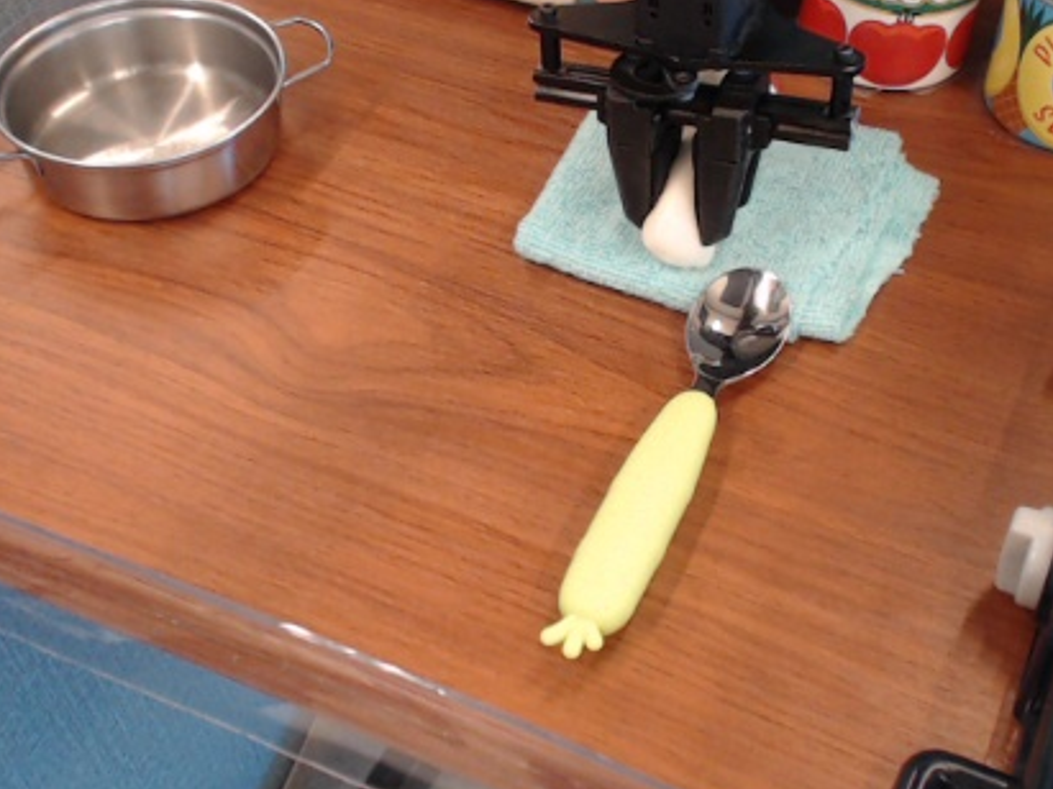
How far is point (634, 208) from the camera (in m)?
0.49
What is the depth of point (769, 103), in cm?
46.5
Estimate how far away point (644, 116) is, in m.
0.47
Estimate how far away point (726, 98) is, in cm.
46.1
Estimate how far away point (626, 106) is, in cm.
46.9
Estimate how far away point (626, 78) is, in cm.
47.1
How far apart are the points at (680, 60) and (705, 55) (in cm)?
0.8
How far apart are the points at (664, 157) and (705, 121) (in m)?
0.04
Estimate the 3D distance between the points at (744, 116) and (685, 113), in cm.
2.4
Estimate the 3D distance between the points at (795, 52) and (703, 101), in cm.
3.3
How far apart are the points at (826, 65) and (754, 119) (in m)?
0.03
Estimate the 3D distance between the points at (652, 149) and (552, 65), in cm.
4.1
